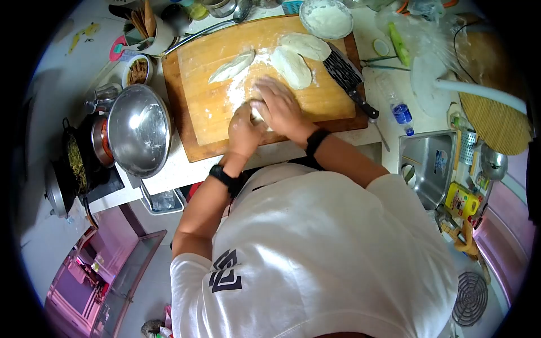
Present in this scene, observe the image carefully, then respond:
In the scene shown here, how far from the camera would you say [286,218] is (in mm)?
213

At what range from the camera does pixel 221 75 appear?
0.346 metres

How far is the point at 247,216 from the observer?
243 mm

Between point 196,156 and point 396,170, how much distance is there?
711mm

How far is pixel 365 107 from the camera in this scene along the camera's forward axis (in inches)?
15.67

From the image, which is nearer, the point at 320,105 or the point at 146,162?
the point at 320,105

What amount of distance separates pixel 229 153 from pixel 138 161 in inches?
16.49

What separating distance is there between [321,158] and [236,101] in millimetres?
261

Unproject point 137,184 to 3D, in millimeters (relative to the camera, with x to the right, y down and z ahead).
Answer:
(-578, 13, 550)

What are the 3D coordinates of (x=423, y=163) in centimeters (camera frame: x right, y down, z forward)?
(87.3, -10.8, 74.6)

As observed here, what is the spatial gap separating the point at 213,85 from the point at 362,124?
17.17 inches

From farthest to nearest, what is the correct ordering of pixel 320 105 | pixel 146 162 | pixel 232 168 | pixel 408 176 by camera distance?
pixel 408 176 → pixel 146 162 → pixel 320 105 → pixel 232 168

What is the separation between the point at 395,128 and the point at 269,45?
0.484 meters

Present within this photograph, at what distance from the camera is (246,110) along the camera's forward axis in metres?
0.359

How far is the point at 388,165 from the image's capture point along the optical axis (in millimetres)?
543

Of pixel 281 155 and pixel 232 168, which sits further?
pixel 281 155

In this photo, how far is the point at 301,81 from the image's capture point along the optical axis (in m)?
0.373

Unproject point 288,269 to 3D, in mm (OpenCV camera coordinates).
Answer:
(13, 93, 167)

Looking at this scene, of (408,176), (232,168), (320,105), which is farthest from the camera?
(408,176)

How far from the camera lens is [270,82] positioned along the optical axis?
0.367 meters

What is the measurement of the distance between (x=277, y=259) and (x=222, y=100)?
0.405 metres

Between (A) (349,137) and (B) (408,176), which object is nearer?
(A) (349,137)

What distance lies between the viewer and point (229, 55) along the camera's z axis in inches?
13.85
